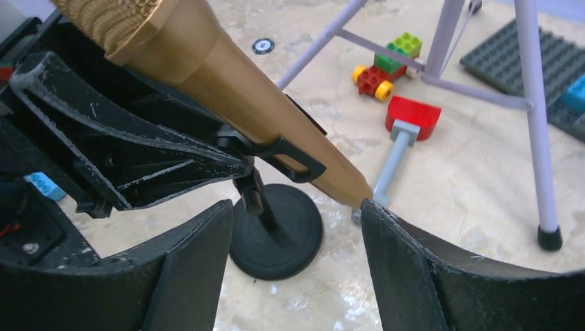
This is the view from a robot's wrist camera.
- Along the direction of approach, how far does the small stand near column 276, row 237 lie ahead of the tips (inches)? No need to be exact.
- about 4 in
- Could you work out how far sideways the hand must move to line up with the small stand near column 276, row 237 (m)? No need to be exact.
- left 0.02 m
